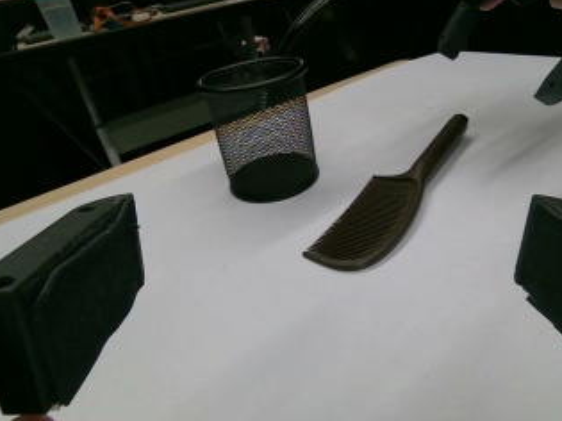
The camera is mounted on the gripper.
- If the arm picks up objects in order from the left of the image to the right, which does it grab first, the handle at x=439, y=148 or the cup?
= the cup
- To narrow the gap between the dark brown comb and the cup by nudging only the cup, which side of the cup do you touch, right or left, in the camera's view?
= left
